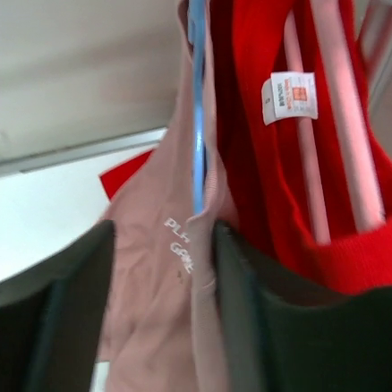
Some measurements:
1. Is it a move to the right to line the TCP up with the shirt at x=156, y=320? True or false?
False.
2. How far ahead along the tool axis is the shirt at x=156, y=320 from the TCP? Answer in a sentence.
Depth-wise, along the approach, the shirt at x=156, y=320 lies in front of the fingers by 6.7 centimetres.
